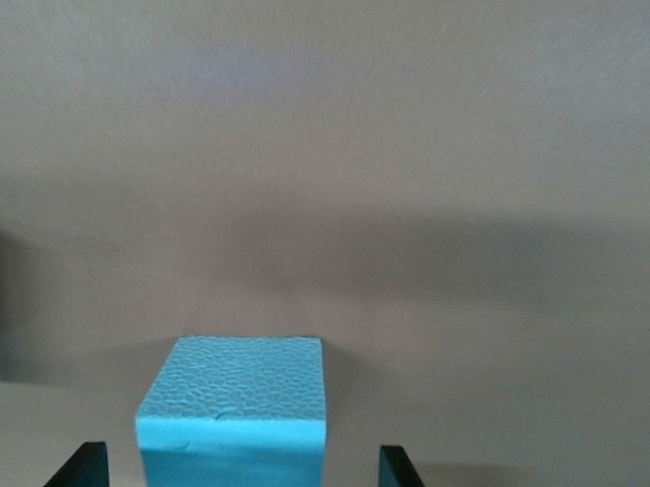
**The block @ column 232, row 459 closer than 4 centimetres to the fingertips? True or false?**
true

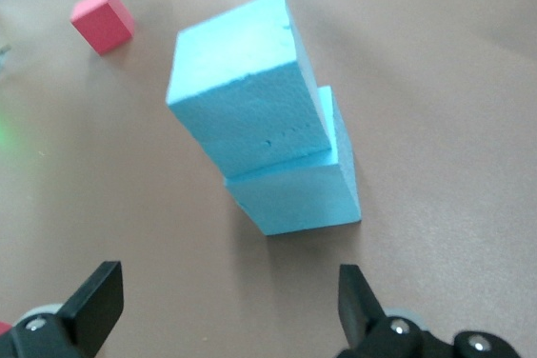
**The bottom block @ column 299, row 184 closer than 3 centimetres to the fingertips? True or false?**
false

